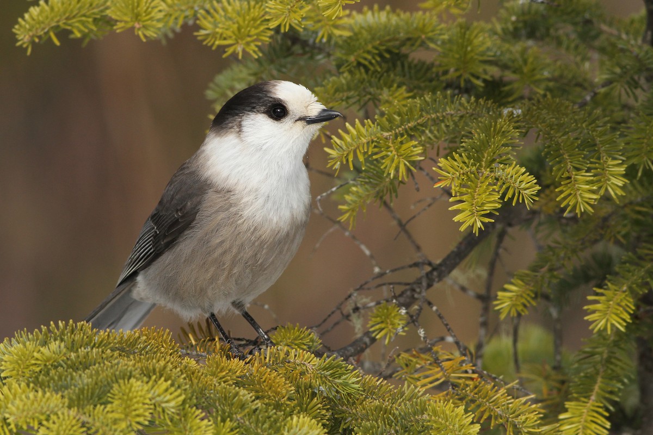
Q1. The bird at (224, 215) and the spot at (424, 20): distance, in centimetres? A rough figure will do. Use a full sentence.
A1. The distance separating the bird at (224, 215) and the spot at (424, 20) is roughly 18 cm.

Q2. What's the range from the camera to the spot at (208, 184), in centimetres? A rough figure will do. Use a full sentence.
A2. The picture puts the spot at (208, 184) at a depth of 65 cm.

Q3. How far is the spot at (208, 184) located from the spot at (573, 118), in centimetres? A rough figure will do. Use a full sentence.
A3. The actual distance between the spot at (208, 184) and the spot at (573, 118) is close to 25 cm.

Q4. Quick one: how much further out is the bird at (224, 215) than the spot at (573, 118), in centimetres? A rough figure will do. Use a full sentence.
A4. The depth of the bird at (224, 215) exceeds that of the spot at (573, 118) by 9 cm.

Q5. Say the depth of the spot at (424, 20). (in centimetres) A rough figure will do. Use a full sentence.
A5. The distance from the camera to the spot at (424, 20) is 61 cm.

